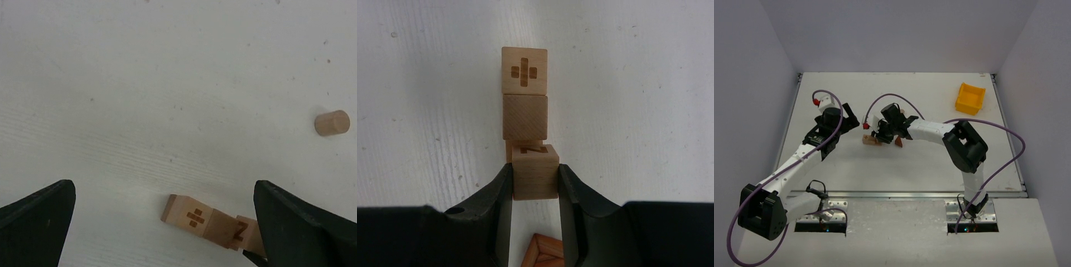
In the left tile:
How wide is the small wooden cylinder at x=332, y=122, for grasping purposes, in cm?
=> 3
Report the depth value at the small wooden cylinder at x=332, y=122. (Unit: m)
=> 0.37
